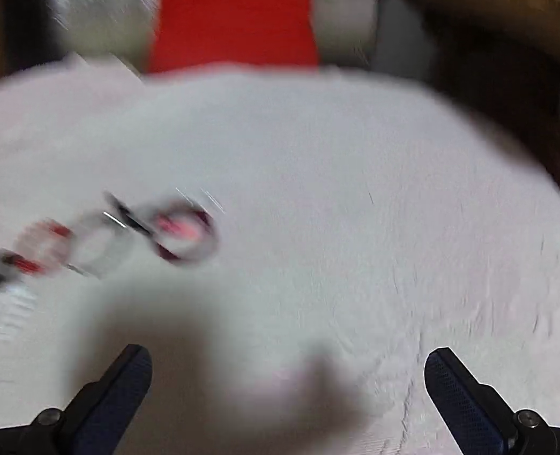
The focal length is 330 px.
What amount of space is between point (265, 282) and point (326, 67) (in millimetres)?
890

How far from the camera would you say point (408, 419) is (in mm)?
163

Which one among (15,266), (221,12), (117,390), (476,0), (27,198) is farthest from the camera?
(221,12)

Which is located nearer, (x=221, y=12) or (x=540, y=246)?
(x=540, y=246)

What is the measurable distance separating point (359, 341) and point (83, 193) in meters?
0.312

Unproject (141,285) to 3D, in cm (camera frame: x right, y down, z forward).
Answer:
(-10.5, 4.2, 23.1)

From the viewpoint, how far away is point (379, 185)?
0.327 m

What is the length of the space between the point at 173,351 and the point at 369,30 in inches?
38.40

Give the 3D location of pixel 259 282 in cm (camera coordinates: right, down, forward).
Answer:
(-1.5, 3.9, 23.4)

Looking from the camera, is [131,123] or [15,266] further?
[131,123]

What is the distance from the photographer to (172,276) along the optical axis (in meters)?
0.238

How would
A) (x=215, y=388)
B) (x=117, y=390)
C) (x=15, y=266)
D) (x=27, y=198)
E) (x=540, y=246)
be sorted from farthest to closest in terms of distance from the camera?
(x=27, y=198), (x=540, y=246), (x=15, y=266), (x=215, y=388), (x=117, y=390)

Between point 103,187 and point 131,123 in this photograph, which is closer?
point 103,187

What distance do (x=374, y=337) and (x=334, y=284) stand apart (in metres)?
0.050

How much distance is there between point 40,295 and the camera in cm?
22.3

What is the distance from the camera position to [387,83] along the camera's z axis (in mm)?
589

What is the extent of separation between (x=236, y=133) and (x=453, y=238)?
0.276 metres

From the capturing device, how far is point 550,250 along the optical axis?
274 mm

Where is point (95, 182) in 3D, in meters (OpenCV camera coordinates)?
(-0.208, -0.054, 0.329)

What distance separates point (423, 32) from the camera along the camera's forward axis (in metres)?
0.833

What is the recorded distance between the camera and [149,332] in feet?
0.667

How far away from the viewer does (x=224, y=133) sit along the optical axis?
39.8 centimetres

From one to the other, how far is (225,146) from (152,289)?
0.203 meters
